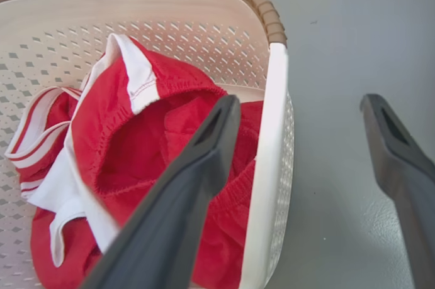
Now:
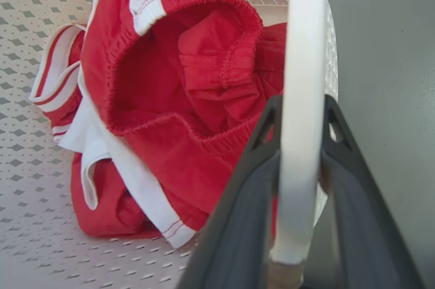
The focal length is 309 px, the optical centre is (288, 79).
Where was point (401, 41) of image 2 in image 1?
[346, 125]
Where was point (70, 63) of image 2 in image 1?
[51, 122]
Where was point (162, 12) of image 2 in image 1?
[156, 97]
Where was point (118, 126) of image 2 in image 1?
[102, 189]
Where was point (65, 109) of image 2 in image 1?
[38, 165]
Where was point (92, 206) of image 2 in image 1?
[57, 263]
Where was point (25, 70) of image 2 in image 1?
[5, 126]
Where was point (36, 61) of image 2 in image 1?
[17, 118]
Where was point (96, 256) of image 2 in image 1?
out of view
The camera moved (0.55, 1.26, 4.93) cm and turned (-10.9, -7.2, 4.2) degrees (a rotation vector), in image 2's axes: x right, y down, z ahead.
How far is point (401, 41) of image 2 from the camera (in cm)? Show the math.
Same point in image 1: (346, 125)
Lens distortion: small
With the camera's turn undone = (346, 125) rotated by (10.9, 7.2, -4.2) degrees = (388, 60)
Shift in y = 60 − 41 = 19 px
Pixels from centre = 60 − 79 = -19 px
Depth = (focal length × move down − pixels from centre × move ahead) / shift = (309 × 1.26 − (-19) × 4.93) / 19 = (389.34 − (-93.67)) / 19 = 483.01 / 19 = 25.4 cm
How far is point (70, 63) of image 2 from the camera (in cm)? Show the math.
Same point in image 1: (51, 122)
Lens distortion: too large to triangulate
Depth ≈ 27.5 cm
